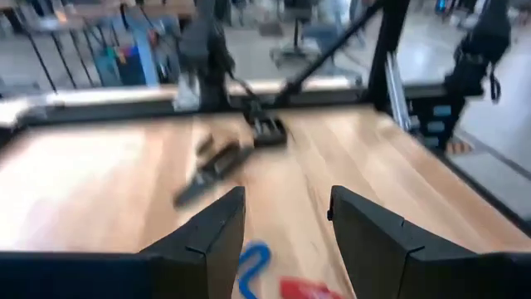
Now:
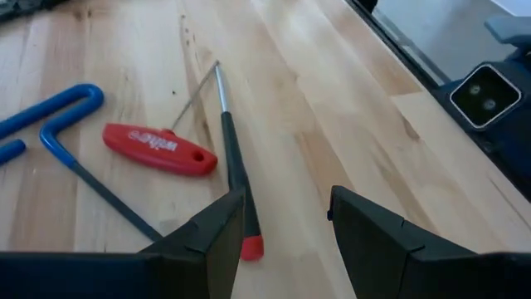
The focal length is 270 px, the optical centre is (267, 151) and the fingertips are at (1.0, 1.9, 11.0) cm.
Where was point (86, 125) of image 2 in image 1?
[262, 273]
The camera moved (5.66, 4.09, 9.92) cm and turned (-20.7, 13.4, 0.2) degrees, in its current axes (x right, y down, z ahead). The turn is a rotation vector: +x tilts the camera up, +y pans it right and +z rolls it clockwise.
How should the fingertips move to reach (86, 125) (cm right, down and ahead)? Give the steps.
In image 1: (262, 273)
Lens distortion: small
With the camera's turn undone = (262, 273) rotated by (20.7, -13.4, -0.2) degrees = (200, 170)
Shift in x = 200 - 86 = 114 px
Pixels from centre = 200 - 267 = -67 px
Depth = (focal length × move right - pixels from centre × move ahead) / shift = (270 × 5.66 - (-67) × 9.92) / 114 = (1528.2 - (-664.64)) / 114 = 2192.84 / 114 = 19.2 cm
Right of the camera ≈ -13.0 cm
Down from the camera ≈ -1.9 cm
Offset = (right, down, depth) - fingertips = (-13.0, -1.9, 19.2) - (1.0, 1.9, 11.0) = (-14.0, -3.8, 8.2) cm
Between the fingers? no
